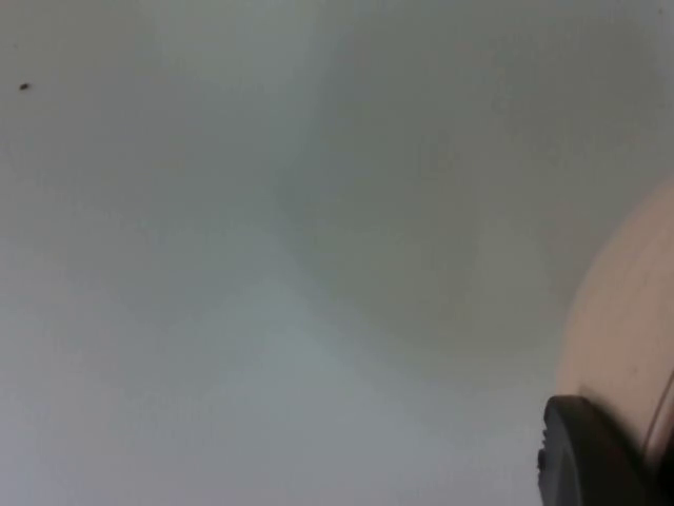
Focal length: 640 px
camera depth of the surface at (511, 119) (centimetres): 21.5
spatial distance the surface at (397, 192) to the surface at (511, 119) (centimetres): 4.6
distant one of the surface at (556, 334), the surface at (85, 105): surface at (556, 334)
